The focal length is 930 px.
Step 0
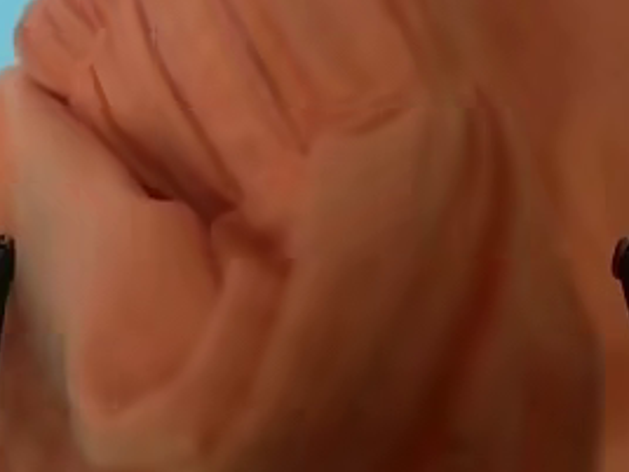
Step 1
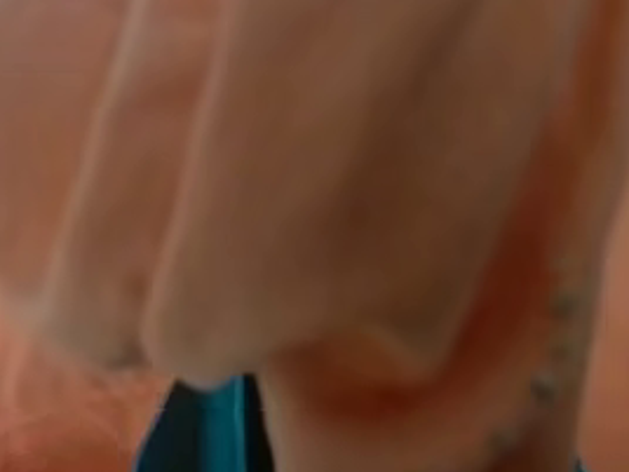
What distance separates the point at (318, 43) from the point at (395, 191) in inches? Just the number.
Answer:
0.5
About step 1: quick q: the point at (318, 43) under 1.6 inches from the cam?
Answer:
No
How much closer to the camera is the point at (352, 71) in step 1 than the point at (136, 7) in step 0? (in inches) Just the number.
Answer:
0.9
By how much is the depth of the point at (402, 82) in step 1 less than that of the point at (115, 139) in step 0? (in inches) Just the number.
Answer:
0.8
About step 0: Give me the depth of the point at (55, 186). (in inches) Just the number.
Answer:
3.6
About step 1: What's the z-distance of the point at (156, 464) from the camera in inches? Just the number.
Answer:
2.9
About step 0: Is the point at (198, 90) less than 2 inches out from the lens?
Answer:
No
